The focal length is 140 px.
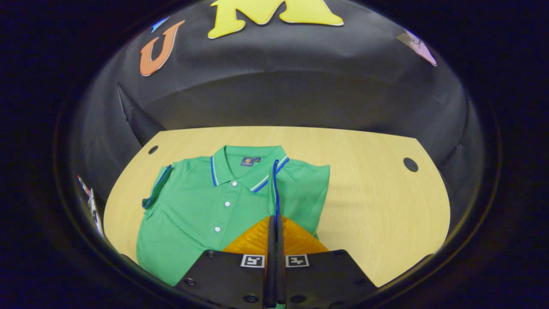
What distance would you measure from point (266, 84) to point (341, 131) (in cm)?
25.3

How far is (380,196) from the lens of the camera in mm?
190

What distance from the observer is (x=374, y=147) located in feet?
0.964

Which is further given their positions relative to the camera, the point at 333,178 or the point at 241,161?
the point at 241,161

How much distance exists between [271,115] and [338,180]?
268 millimetres

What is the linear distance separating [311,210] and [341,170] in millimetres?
116

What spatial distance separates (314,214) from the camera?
0.189 meters

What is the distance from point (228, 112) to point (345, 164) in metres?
0.359

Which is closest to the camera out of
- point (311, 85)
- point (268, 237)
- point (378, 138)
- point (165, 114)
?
point (268, 237)

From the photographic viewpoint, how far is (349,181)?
230mm

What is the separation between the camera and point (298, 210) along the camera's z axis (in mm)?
195

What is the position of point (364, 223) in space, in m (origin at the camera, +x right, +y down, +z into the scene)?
(0.140, 0.115, 0.159)

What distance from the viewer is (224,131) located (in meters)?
0.408

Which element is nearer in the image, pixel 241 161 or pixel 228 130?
pixel 241 161

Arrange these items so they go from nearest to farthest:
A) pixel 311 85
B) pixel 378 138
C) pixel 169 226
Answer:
1. pixel 169 226
2. pixel 311 85
3. pixel 378 138

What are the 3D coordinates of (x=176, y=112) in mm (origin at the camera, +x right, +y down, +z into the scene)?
(-375, -198, 399)

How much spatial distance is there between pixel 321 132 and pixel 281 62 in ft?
0.776

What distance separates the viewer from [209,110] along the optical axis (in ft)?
1.264

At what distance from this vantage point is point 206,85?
0.313 m

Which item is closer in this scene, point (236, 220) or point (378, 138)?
point (236, 220)

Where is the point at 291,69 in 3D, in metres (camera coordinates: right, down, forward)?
(0.037, -0.239, 0.260)

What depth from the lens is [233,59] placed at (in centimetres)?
25.2

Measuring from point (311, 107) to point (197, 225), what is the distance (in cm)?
39.7
